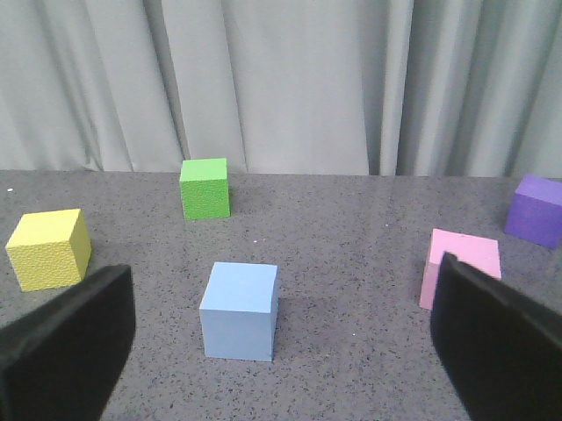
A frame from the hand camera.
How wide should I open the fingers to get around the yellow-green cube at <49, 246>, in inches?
3.3

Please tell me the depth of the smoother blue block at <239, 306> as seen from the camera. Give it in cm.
36.0

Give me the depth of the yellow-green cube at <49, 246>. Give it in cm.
44.1

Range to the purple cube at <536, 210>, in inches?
20.1

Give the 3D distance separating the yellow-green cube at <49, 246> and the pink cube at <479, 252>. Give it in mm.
427

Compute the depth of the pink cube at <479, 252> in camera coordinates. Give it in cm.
41.9

